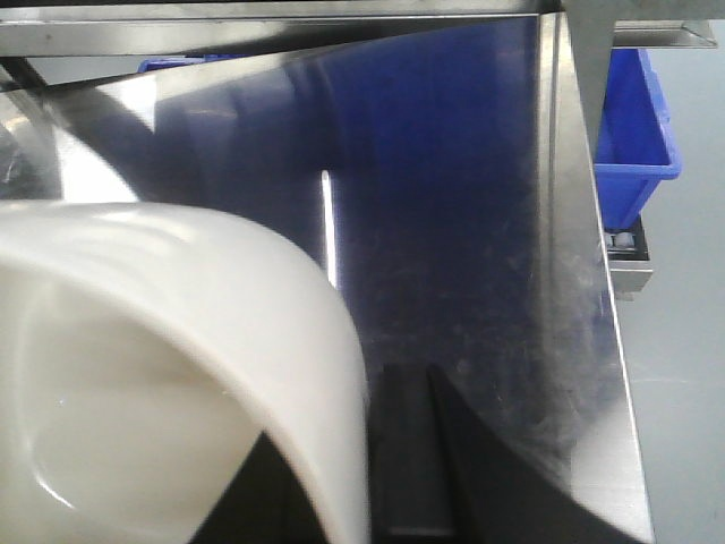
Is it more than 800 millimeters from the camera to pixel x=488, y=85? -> no
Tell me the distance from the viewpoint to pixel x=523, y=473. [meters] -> about 0.075 meters
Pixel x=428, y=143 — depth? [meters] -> about 0.453 meters
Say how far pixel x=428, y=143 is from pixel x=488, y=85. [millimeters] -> about 79 millimeters
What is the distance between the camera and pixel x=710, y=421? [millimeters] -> about 1243 millimeters
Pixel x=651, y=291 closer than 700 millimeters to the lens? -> no
